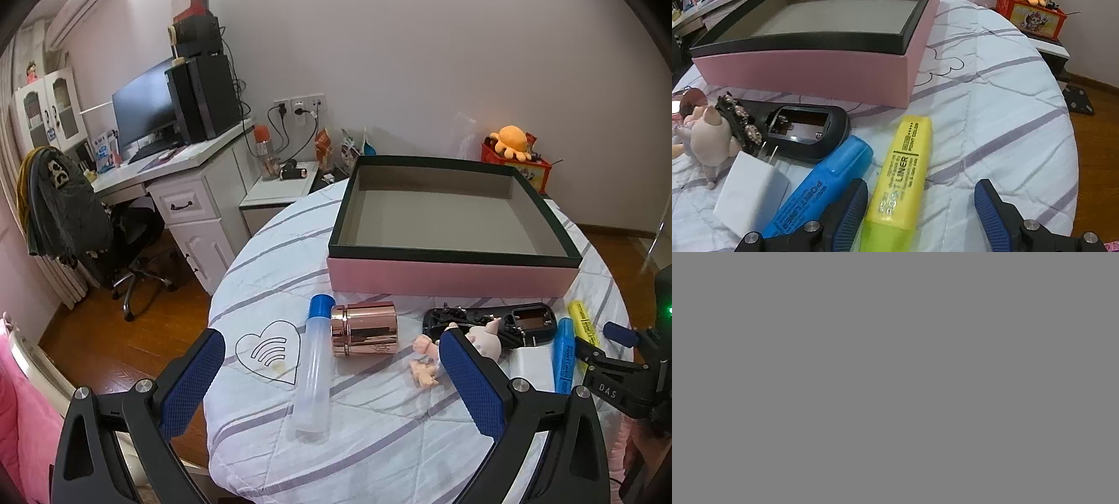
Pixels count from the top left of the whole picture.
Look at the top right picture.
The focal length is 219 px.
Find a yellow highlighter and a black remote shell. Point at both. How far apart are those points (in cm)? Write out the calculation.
Yellow highlighter: at (897, 197), depth ≈ 10.6 cm
Black remote shell: at (807, 130), depth ≈ 13.8 cm
Difference in the image plane ≈ 7.5 cm
Depth difference = 13.8 − 10.6 = 3.2 cm
Straight-line distance = √(difference in the image plane² + depth difference²) = √(7.5² + 3.2²) = 8.2 cm
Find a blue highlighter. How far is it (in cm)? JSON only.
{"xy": [817, 186], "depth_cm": 10.6}
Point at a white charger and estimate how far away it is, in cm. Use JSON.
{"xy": [750, 194], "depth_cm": 9.5}
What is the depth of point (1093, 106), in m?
1.220
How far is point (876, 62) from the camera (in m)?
0.132
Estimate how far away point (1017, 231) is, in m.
0.072
